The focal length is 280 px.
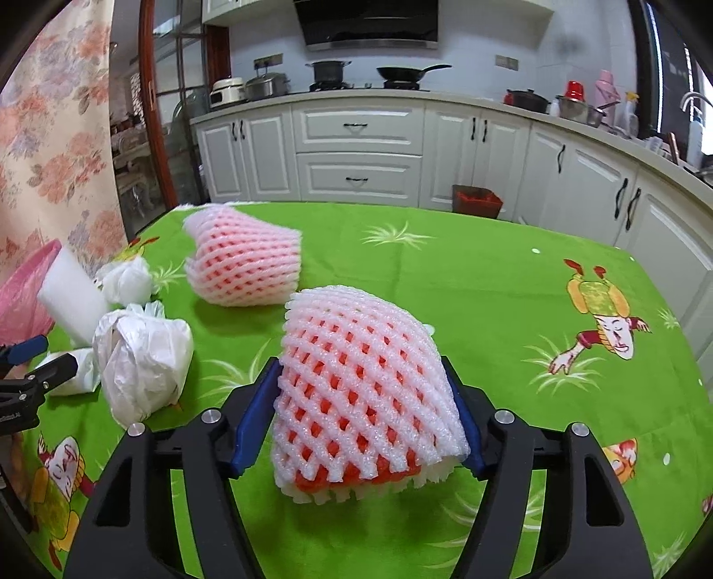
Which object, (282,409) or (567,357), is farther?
(567,357)

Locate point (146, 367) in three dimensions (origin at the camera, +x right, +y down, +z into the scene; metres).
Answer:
(-0.113, 0.039, 0.111)

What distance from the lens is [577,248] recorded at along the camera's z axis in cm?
27.5

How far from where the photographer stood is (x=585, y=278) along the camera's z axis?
228 millimetres

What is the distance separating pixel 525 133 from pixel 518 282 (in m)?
1.408

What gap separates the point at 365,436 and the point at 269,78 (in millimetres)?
2027

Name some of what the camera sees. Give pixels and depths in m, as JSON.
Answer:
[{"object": "bright green cartoon-printed tablecloth", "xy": [468, 285], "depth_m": 0.221}]

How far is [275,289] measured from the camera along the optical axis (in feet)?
0.609

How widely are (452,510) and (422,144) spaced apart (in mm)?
1523

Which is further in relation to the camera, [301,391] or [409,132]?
[409,132]

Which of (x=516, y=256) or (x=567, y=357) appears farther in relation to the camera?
(x=516, y=256)

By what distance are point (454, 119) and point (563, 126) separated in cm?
59.7

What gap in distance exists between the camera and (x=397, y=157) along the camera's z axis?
1364 mm

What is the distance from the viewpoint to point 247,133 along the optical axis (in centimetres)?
139.7

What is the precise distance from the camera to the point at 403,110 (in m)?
1.183

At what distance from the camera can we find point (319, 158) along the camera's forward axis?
1448 millimetres

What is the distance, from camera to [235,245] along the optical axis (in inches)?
6.82

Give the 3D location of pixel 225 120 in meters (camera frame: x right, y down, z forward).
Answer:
(-0.843, -1.111, 1.343)
